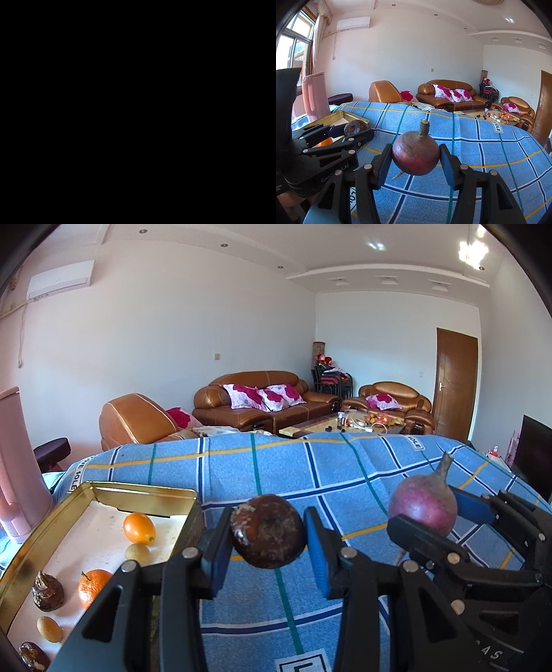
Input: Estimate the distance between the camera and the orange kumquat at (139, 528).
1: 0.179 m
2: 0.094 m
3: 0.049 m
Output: 1: 0.179 m
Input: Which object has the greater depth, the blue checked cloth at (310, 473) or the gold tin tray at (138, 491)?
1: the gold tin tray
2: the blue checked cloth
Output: 2: the blue checked cloth
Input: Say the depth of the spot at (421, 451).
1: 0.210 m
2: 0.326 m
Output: 2: 0.326 m
